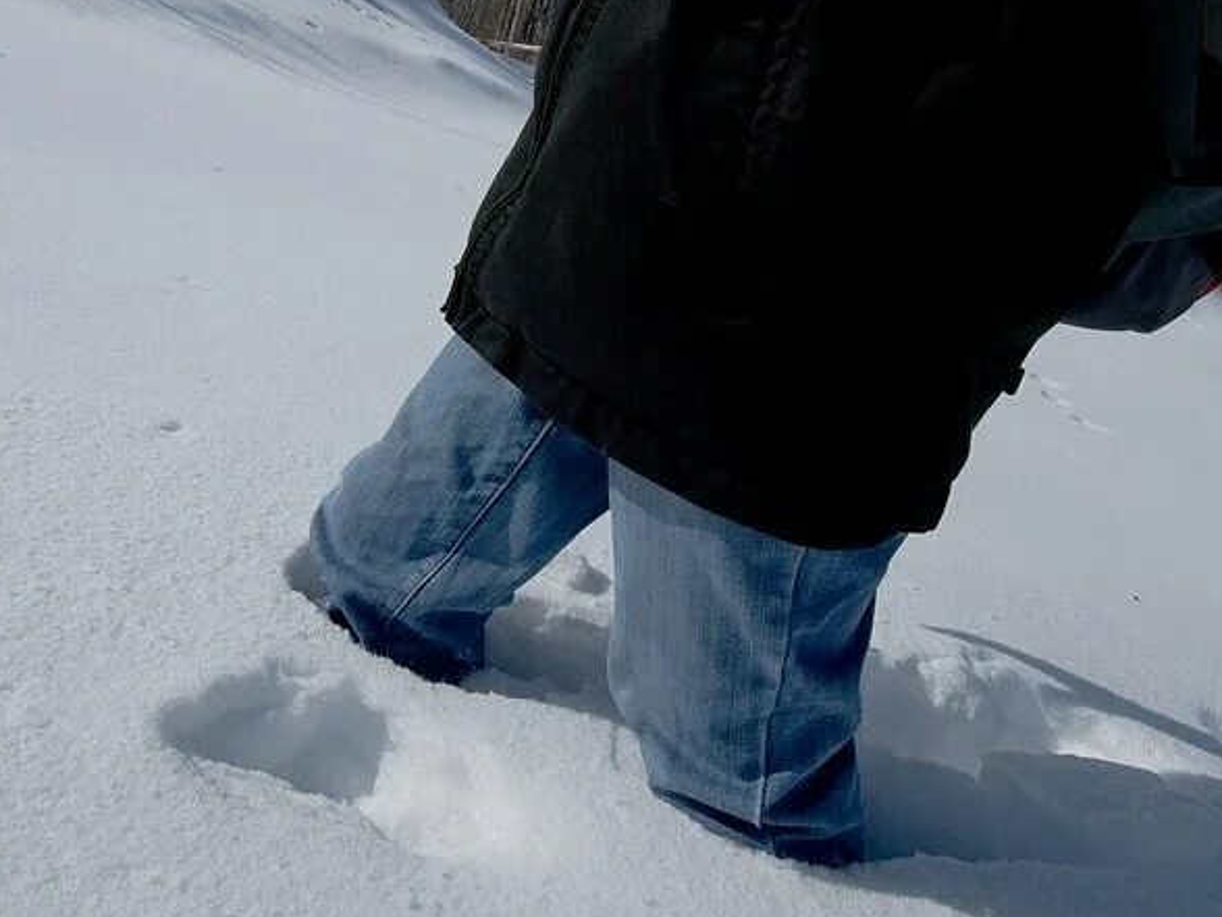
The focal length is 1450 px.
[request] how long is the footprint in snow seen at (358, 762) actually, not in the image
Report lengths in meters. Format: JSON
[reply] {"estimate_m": 0.308}
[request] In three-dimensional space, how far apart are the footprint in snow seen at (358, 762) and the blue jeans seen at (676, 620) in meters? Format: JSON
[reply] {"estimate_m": 0.300}
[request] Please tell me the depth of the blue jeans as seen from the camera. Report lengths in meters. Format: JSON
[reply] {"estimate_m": 1.142}
